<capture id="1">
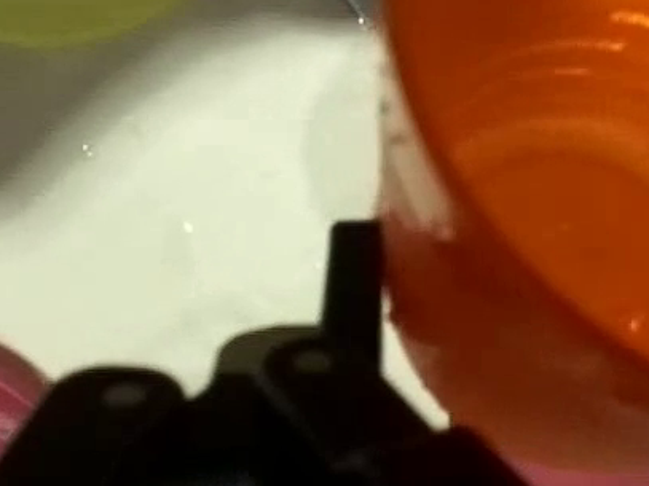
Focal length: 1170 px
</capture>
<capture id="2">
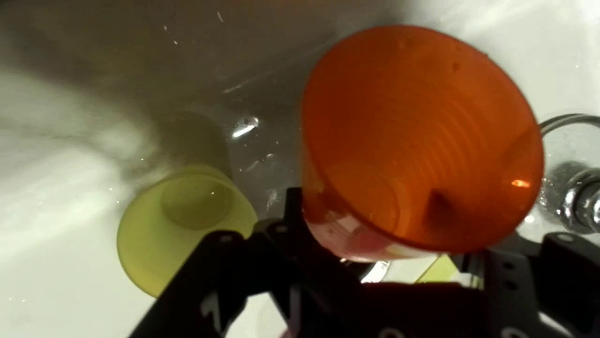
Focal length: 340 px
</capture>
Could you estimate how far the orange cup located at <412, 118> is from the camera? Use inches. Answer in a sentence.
The orange cup located at <412, 118> lies at roughly 5.5 inches from the camera.

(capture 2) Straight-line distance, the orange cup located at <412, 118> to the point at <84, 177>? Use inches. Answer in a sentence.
The segment joining the orange cup located at <412, 118> and the point at <84, 177> has a length of 9.2 inches.

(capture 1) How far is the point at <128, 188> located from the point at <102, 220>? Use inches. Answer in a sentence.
As the crow flies, the point at <128, 188> to the point at <102, 220> is 0.5 inches.

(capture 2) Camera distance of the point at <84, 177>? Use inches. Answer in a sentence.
The point at <84, 177> lies at roughly 9.9 inches from the camera.

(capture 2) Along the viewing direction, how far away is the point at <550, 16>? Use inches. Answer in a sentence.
In camera coordinates, the point at <550, 16> has a depth of 11.6 inches.

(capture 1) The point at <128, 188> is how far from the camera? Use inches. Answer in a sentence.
The camera is separated from the point at <128, 188> by 13.1 inches.

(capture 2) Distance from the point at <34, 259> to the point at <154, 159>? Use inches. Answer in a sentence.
As the crow flies, the point at <154, 159> to the point at <34, 259> is 4.6 inches.

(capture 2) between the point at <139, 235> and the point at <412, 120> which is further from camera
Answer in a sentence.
Of the point at <139, 235> and the point at <412, 120>, the one with the larger depth is the point at <139, 235>.

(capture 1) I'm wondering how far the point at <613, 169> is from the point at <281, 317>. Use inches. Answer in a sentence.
In the real scene, the point at <281, 317> and the point at <613, 169> are separated by 7.8 inches, point to point.

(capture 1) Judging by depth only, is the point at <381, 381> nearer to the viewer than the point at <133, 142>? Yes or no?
yes

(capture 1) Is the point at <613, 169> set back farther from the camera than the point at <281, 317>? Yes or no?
no

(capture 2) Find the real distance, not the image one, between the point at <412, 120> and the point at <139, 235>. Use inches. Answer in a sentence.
A straight line from the point at <412, 120> to the point at <139, 235> would be 6.7 inches long.

